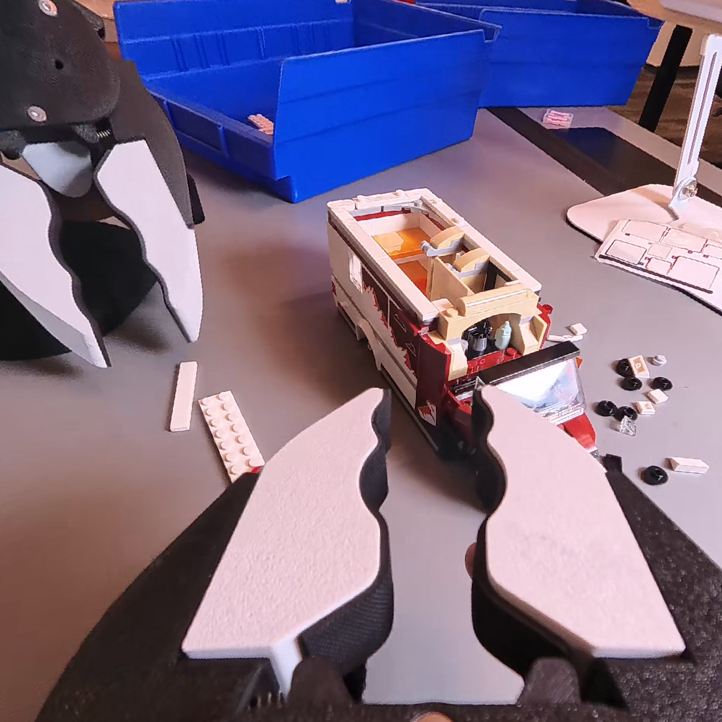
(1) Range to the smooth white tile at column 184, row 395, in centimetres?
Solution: 25.4
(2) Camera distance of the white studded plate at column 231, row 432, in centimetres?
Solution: 23.4
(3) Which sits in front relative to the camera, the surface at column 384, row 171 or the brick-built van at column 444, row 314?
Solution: brick-built van at column 444, row 314
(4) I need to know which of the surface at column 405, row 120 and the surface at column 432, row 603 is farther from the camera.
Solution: surface at column 405, row 120
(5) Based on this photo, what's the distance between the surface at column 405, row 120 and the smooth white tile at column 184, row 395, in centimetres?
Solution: 34.9
